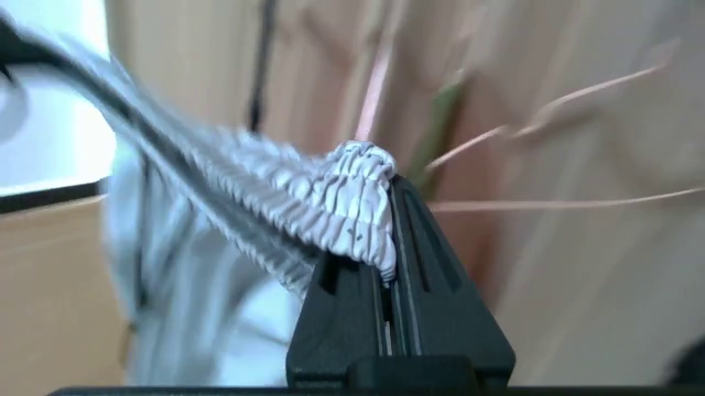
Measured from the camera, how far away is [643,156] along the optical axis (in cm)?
42.7

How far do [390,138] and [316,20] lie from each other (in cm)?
23.3

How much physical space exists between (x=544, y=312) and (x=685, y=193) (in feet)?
0.83

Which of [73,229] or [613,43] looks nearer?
[613,43]

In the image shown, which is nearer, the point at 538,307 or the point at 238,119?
the point at 538,307

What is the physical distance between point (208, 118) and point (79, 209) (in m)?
1.09

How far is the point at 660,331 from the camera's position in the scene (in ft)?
1.56

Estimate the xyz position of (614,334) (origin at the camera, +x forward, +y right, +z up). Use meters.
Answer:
(0.510, 0.377, -0.194)

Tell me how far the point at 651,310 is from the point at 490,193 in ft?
0.84

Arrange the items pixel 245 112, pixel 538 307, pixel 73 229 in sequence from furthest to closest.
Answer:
pixel 73 229 → pixel 245 112 → pixel 538 307

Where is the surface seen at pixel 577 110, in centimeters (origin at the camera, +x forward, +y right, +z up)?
(45.4, 28.9, 11.3)

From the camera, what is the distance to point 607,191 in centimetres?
46.1

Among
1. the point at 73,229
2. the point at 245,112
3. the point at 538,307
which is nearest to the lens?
the point at 538,307

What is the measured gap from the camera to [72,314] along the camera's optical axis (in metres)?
1.12

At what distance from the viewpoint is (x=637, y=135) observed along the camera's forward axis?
425 millimetres

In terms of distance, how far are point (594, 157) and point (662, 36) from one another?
0.14 m

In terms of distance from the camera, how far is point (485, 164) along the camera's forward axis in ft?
1.78

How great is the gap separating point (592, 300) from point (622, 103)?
276 mm

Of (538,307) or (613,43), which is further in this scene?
(538,307)

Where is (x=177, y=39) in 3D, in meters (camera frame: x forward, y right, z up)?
(0.851, -0.412, 0.383)

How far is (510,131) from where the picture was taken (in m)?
0.51

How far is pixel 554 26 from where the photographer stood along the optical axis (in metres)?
0.43

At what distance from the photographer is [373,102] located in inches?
24.50
